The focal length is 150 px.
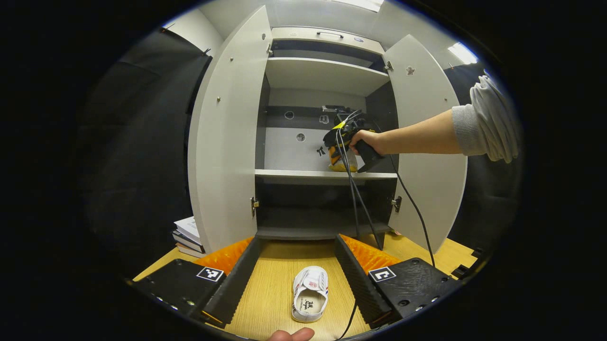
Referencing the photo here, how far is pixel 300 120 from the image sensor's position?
25.49 inches

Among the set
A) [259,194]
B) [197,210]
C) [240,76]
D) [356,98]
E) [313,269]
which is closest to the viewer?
[197,210]

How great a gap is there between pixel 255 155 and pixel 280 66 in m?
0.392

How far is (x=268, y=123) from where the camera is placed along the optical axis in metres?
0.644

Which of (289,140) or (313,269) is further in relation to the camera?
(289,140)

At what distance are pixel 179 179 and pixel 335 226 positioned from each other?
0.821 meters

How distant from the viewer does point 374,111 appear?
573 millimetres

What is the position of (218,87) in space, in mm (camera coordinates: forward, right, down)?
(160, -120, -139)

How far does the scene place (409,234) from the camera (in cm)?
31.8

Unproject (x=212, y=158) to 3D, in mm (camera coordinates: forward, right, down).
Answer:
(183, -124, -22)

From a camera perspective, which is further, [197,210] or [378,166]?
[378,166]

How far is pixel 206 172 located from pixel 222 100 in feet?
0.416

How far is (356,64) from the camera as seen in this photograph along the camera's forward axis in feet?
1.710

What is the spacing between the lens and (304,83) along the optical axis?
0.564m

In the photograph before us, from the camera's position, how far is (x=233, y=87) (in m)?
0.208

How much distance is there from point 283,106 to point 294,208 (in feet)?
1.693

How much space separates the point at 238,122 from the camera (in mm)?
267
